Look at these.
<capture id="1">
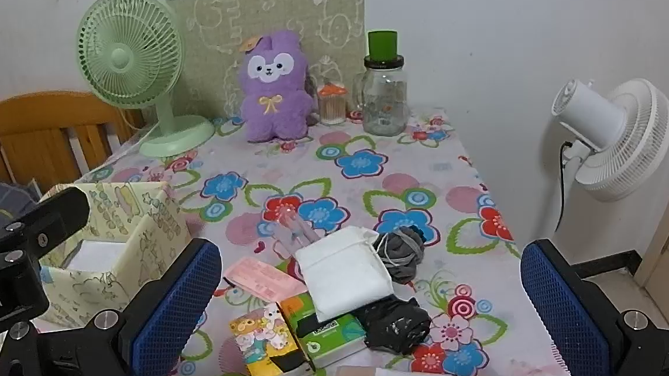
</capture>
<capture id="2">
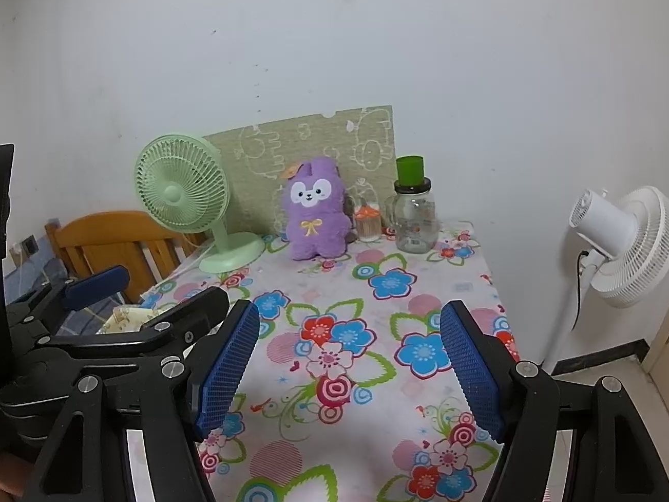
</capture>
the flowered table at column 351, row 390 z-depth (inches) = 14
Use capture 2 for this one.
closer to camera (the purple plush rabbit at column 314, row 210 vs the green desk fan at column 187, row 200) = green desk fan
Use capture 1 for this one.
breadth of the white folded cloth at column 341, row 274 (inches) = 3
